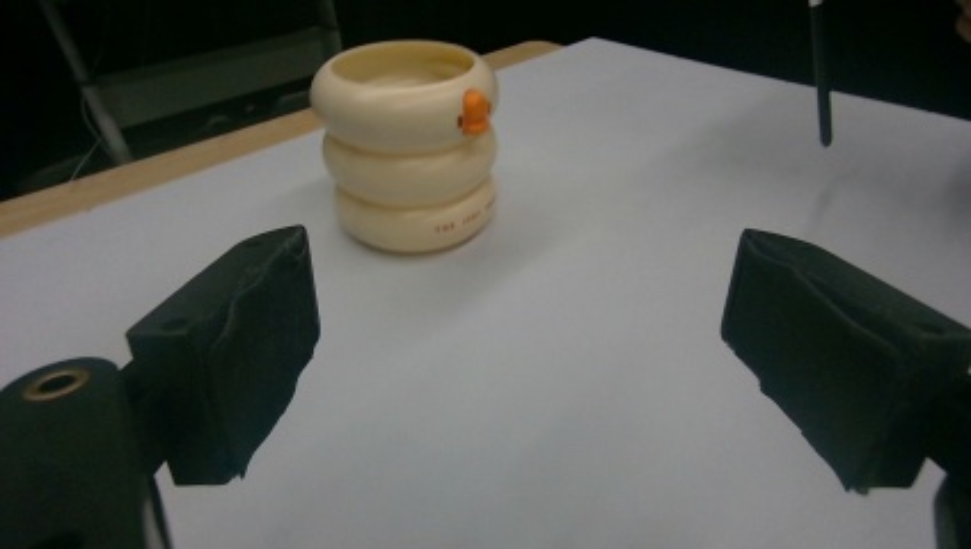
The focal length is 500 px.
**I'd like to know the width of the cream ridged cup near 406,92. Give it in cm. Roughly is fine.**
9 cm

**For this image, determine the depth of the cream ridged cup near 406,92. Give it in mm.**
243 mm

